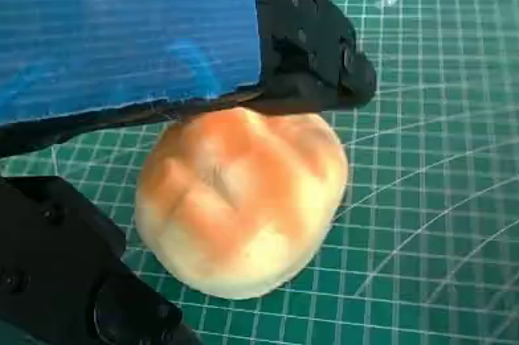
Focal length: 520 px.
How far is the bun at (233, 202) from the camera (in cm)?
17.2
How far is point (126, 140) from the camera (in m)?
0.24
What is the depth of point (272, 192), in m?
0.16
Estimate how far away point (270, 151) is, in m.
0.17
